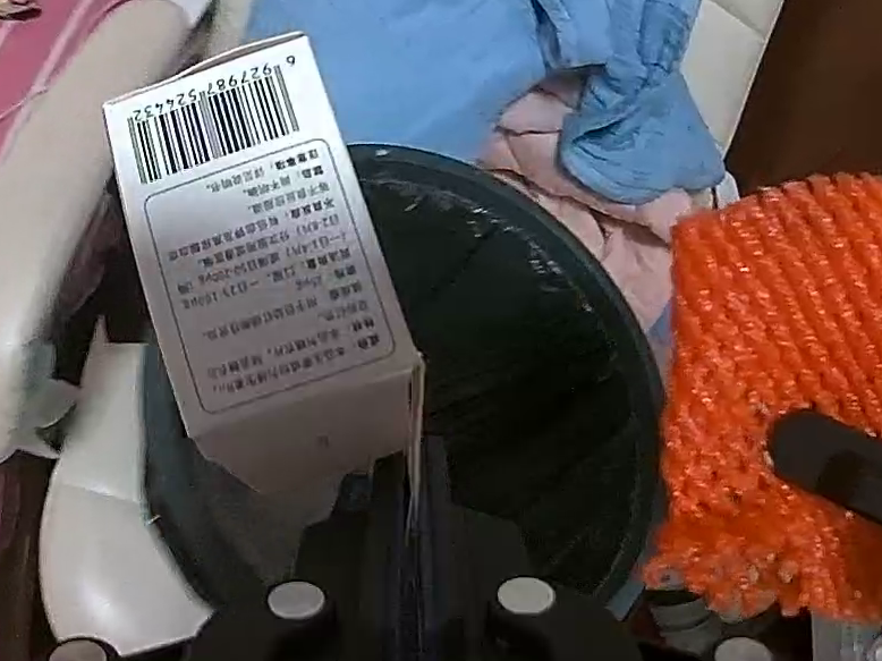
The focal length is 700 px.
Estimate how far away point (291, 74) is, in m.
0.106
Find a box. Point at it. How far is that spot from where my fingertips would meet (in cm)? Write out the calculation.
Where the fingertips would meet: at (404, 469), depth ≈ 13.1 cm
Box: at (295, 370), depth ≈ 10.1 cm
Ahead = object depth - fingertip depth = 10.1 - 13.1 = -3.0 cm
Right of the fingertips ≈ -1.6 cm
Down from the fingertips ≈ -2.3 cm
Straight-line distance = √(ahead² + right² + down²) = √((-3.0)² + (-1.6)² + (-2.3)²) = 4.1 cm
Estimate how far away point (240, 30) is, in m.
0.521
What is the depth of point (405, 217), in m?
0.389
